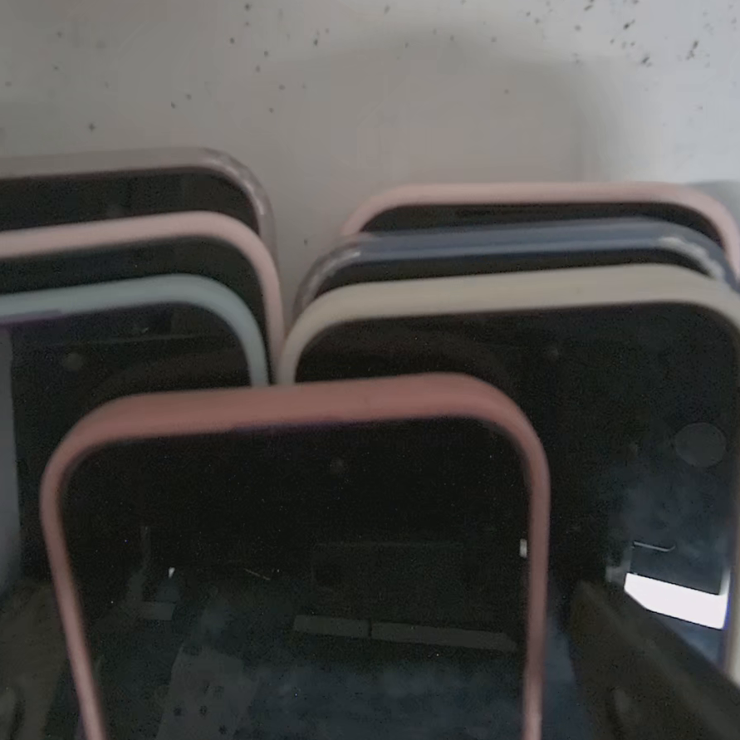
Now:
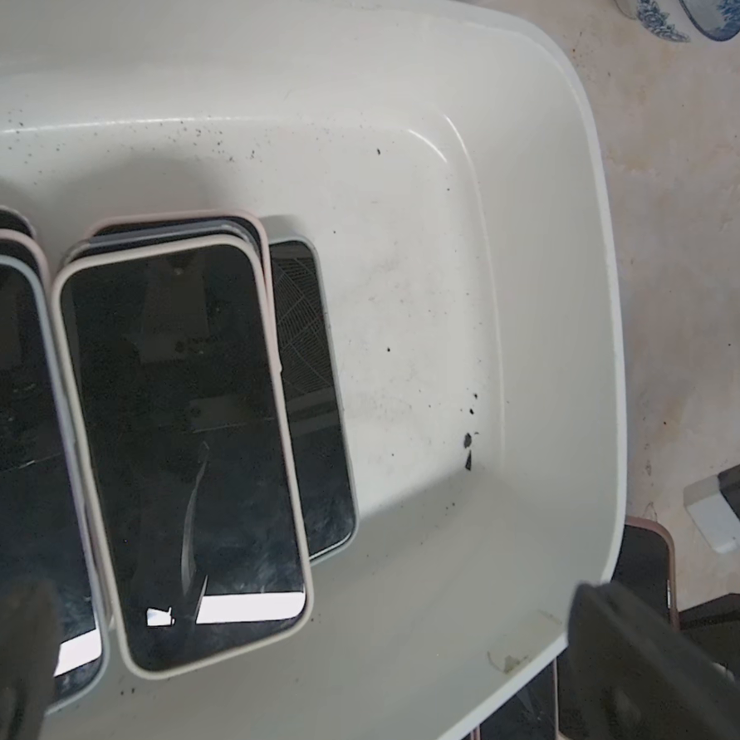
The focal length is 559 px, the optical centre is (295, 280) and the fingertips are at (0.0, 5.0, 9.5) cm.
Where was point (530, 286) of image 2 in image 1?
out of view
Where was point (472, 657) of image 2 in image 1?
out of view
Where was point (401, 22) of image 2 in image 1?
out of view
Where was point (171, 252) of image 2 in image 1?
[567, 305]
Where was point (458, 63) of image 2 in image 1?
out of view
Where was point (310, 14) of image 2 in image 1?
out of view
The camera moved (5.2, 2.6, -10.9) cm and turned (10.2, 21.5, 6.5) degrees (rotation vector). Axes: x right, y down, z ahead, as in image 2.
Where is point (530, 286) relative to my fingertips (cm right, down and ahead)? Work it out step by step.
Same point in image 1: out of view, so can't triangulate
Estimated depth ≈ 31.2 cm
Right of the camera = (x - centre x) × depth / focal length = (530 - 295) × 31.2 / 559 = 13.1 cm
Down from the camera = (y - centre y) × depth / focal length = (286 - 280) × 31.2 / 559 = 0.3 cm
From the fingertips = (right, down, depth) - fingertips = (13.1, 0.3, 31.2) - (0.0, 5.0, 9.5) = (13.1, -4.7, 21.7) cm
Between the fingers? no
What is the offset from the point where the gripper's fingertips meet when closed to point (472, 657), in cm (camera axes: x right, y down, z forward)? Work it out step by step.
Same point in image 1: out of view, so can't triangulate
Estimated depth ≈ 26.0 cm
Right of the camera ≈ 8.2 cm
Down from the camera ≈ 16.4 cm
From the fingertips = (right, down, depth) - fingertips = (8.2, 16.4, 26.0) - (0.0, 5.0, 9.5) = (8.2, 11.4, 16.5) cm
Between the fingers? no
